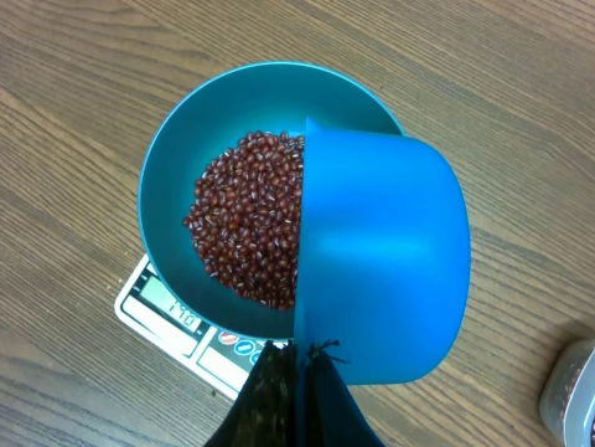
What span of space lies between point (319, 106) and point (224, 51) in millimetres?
136

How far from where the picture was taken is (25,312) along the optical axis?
0.33 metres

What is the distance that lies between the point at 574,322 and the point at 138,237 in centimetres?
36.9

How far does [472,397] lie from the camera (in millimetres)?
318

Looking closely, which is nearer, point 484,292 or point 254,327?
point 254,327

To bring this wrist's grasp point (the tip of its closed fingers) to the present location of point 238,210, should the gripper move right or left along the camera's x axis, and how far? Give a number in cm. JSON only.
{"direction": "left", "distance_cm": 4.2}

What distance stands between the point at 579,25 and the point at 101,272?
479 mm

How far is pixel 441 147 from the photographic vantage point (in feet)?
1.14

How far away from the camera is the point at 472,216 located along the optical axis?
1.109ft

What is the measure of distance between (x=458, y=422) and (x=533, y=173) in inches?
8.59

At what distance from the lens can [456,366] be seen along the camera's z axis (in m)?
0.32

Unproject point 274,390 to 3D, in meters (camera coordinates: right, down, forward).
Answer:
(-0.004, 0.029, 0.071)

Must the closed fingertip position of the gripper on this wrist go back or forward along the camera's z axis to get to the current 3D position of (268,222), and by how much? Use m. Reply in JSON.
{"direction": "forward", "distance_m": 0.185}

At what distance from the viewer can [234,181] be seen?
0.937 ft

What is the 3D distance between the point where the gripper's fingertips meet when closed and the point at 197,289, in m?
0.17

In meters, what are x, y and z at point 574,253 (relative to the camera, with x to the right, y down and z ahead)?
(0.235, 0.026, 0.334)

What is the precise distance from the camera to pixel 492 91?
1.162 feet

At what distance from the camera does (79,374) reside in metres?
0.32

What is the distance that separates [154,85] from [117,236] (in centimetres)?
13.6

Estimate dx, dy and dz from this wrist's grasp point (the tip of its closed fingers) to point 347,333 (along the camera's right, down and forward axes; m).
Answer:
(0.012, -0.005, 0.012)

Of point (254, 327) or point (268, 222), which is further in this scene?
point (268, 222)

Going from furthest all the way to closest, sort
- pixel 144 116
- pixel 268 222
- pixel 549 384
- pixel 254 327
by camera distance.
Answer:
pixel 144 116 → pixel 549 384 → pixel 268 222 → pixel 254 327

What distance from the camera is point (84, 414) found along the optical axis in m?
0.32

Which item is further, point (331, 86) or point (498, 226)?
point (498, 226)

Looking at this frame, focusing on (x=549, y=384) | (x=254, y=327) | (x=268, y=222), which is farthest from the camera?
(x=549, y=384)

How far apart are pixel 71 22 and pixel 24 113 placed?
0.304 feet

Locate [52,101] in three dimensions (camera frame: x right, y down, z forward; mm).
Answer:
(-214, -107, 353)
